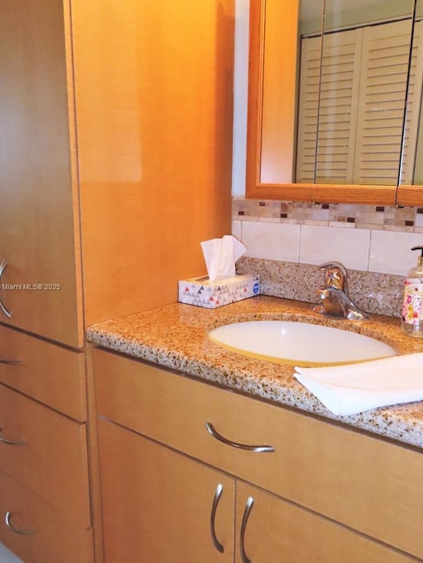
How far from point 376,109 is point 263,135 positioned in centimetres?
32

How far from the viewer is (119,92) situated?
111 centimetres

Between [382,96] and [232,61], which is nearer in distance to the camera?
[382,96]

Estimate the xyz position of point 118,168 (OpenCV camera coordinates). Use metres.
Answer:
(-0.22, -0.27, 1.13)

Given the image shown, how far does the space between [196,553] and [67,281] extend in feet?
2.17

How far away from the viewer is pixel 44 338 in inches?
47.3

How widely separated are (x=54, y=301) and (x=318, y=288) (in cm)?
71

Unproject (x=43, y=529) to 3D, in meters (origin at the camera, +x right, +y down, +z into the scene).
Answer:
(-0.47, 0.70, 1.34)

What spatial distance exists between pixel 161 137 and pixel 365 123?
1.67 ft

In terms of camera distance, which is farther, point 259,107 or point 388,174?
point 259,107

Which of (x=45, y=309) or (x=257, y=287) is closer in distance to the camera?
(x=45, y=309)

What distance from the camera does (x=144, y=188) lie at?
121 centimetres

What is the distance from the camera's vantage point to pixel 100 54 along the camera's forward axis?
1.05m

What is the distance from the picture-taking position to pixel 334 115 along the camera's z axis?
4.00 ft

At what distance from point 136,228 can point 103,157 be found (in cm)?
19

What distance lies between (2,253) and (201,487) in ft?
2.59

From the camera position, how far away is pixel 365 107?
116 centimetres

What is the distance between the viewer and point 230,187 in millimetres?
1499

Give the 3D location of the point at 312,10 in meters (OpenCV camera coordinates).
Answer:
(0.26, -0.69, 1.23)

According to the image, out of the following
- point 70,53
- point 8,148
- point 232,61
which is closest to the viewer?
point 70,53

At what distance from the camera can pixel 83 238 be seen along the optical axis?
1.08 metres

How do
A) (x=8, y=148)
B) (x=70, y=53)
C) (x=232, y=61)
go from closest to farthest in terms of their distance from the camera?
(x=70, y=53) < (x=8, y=148) < (x=232, y=61)

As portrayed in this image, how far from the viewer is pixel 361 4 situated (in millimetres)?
1146
